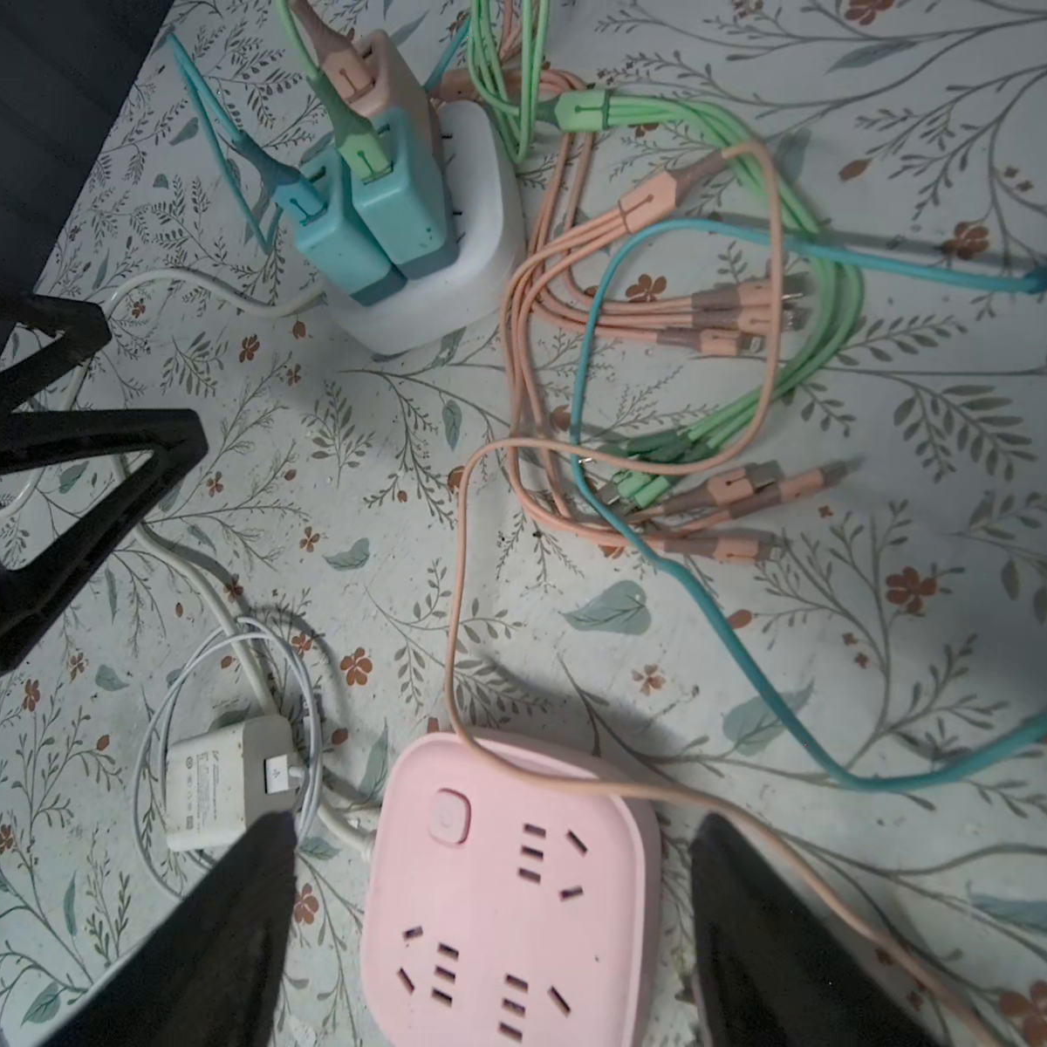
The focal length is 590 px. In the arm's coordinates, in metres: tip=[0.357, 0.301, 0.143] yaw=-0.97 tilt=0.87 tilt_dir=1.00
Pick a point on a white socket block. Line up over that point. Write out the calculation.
White socket block: pixel (455, 296)
Where the gripper would land: (629, 777)
Error right in the picture ≈ -0.062 m
Error up in the picture ≈ 0.184 m
Picture right, in the arm's axes = (cos(yaw), sin(yaw)) = (cos(-0.97), sin(-0.97)) = (0.565, -0.825)
Picture up, in the arm's axes = (-sin(yaw), cos(yaw)) = (0.825, 0.565)
Move = error right × picture right + error up × picture up = -0.062 × (0.565, -0.825) + 0.184 × (0.825, 0.565) = (0.117, 0.155) m
Goal = tip + move = (0.357, 0.301) + (0.117, 0.155) = (0.474, 0.456) m
Length of the move = √(0.117² + 0.155²) = 0.194 m
Already lined up (within 0.02 m)? 0.194 ≥ 0.02, so no
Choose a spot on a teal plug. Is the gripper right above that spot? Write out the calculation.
Teal plug: pixel (403, 205)
Where the gripper would land: (629, 777)
Error right in the picture ≈ -0.059 m
Error up in the picture ≈ 0.190 m
Picture right, in the arm's axes = (cos(yaw), sin(yaw)) = (cos(-0.97), sin(-0.97)) = (0.565, -0.825)
Picture up, in the arm's axes = (-sin(yaw), cos(yaw)) = (0.825, 0.565)
Move = error right × picture right + error up × picture up = -0.059 × (0.565, -0.825) + 0.190 × (0.825, 0.565) = (0.123, 0.156) m
Goal = tip + move = (0.357, 0.301) + (0.123, 0.156) = (0.480, 0.457) m
Length of the move = √(0.123² + 0.156²) = 0.199 m
Lined up (within 0.02 m)? 0.199 ≥ 0.02, so no
